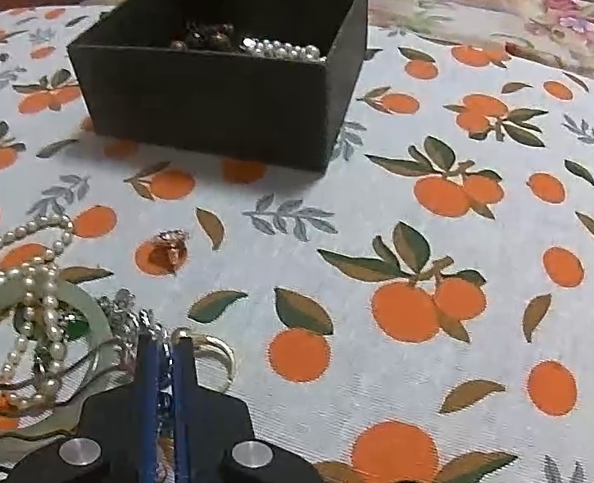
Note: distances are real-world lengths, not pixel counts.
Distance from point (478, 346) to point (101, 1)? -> 119.0 cm
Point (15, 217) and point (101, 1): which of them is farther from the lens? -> point (101, 1)
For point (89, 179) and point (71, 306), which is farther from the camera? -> point (89, 179)
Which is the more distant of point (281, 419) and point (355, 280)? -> point (355, 280)
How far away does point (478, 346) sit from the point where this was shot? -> 17.2 cm
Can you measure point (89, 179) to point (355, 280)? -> 13.7 cm
